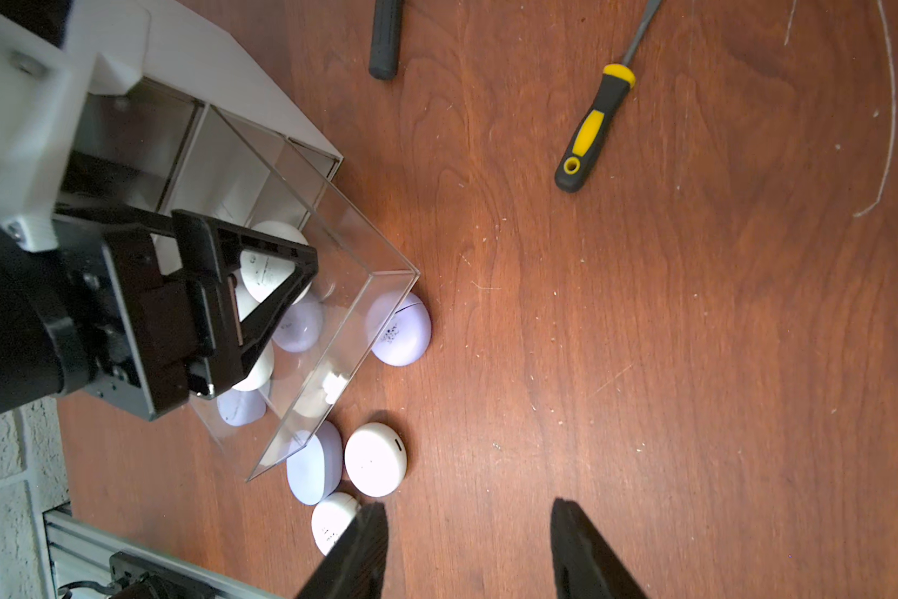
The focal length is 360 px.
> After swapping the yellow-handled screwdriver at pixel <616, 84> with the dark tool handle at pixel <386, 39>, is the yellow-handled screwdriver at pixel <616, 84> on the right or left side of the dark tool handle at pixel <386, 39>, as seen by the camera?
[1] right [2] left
2
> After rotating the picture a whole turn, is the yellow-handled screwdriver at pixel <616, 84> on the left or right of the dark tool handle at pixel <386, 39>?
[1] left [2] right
2
